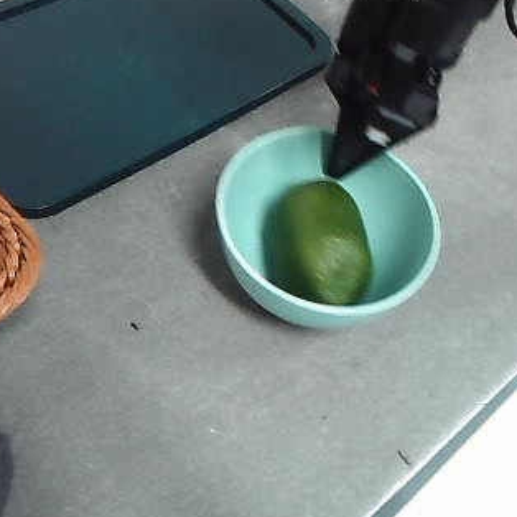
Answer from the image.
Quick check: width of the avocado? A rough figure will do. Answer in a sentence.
From the image, the width of the avocado is estimated at 6 centimeters.
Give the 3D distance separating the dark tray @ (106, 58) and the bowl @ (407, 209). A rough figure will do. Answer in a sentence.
The distance from the dark tray to the bowl is 23 centimeters.
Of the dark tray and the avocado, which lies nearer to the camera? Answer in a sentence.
Between the avocado and the dark tray, the nearer to the camera turns out to be the avocado.
